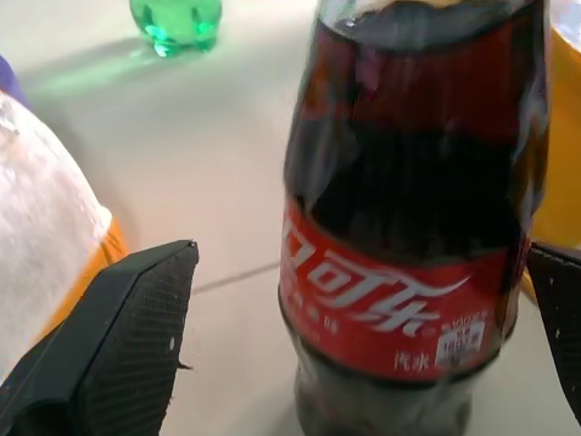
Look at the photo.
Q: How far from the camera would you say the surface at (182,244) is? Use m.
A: 0.101 meters.
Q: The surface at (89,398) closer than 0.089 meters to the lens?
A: Yes.
